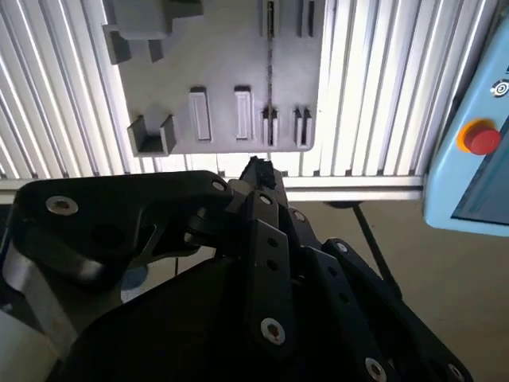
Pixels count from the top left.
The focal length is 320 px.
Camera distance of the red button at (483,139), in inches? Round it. around 12 in
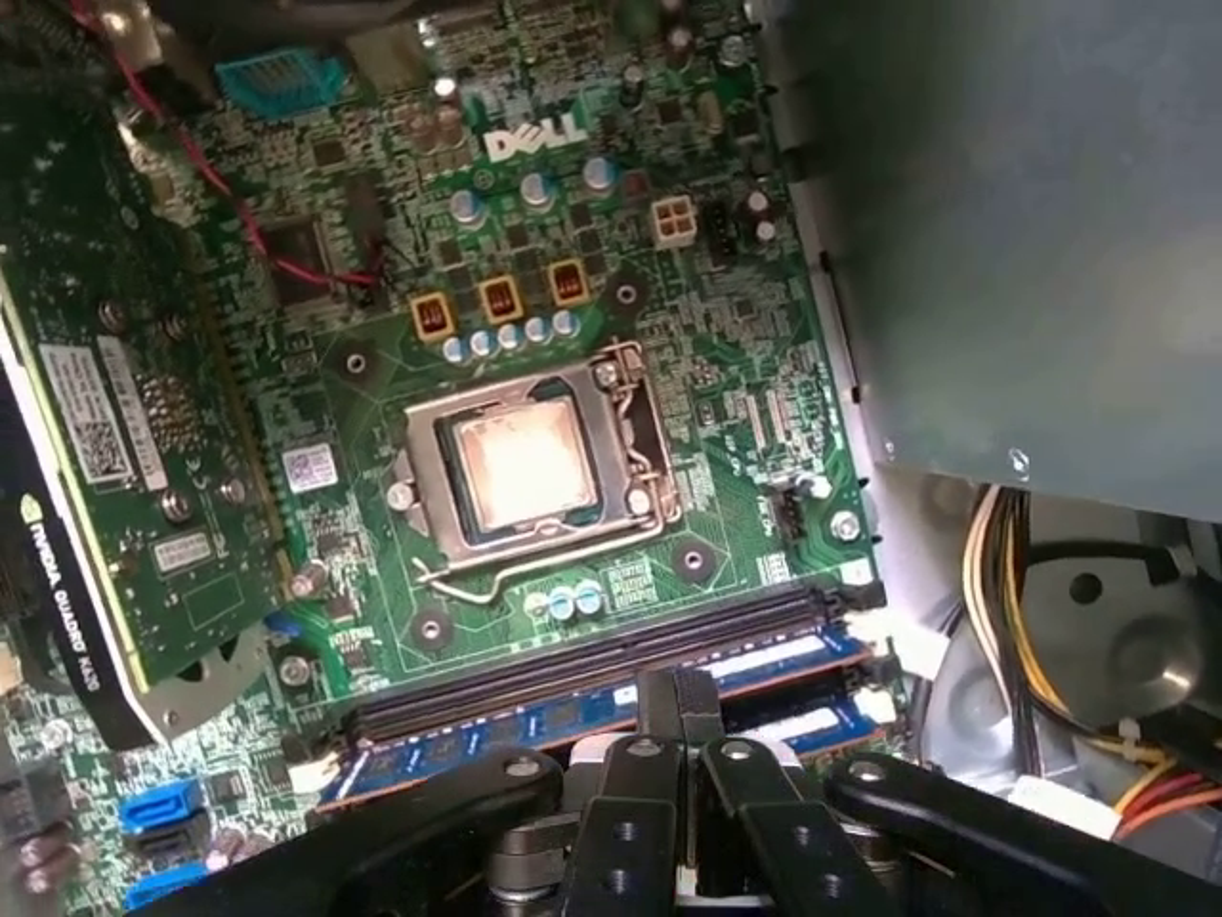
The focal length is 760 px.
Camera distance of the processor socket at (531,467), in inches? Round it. around 8 in
